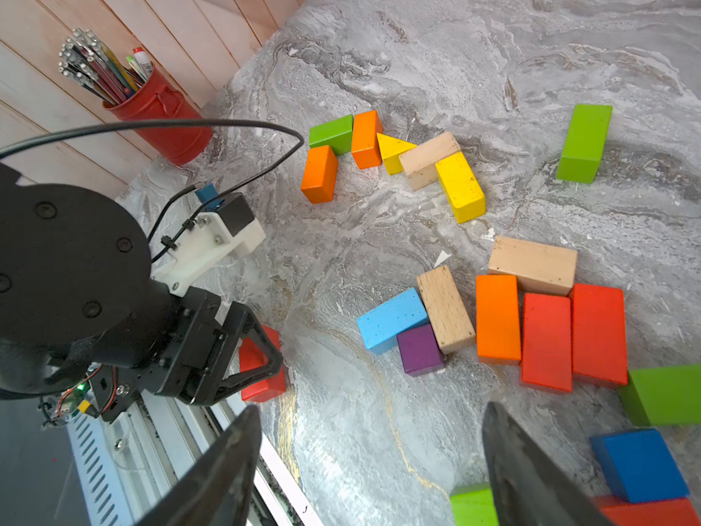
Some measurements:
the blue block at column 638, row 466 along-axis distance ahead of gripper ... 43 millimetres
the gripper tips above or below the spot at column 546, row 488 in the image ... above
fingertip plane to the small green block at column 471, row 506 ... 43 millimetres
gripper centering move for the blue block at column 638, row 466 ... right 149 millimetres, down 94 millimetres
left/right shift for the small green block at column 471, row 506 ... right 60 millimetres
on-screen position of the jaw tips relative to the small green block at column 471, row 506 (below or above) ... above
